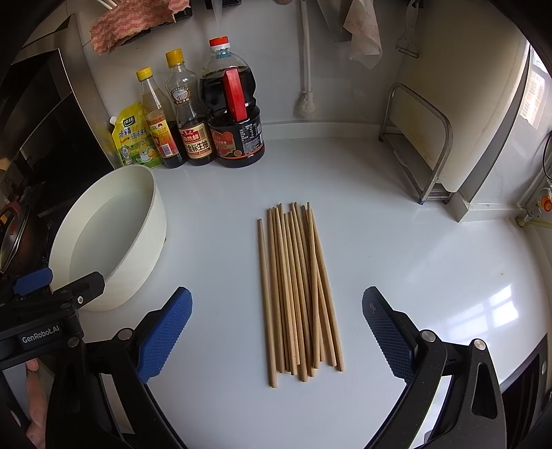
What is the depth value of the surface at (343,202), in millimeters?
about 339 millimeters
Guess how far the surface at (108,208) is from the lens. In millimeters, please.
about 350 millimeters
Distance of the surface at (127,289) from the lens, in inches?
about 9.4 inches
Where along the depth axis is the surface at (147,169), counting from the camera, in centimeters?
about 30.7 centimeters
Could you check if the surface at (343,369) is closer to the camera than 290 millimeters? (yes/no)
yes
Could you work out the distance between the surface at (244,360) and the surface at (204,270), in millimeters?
about 135 millimeters
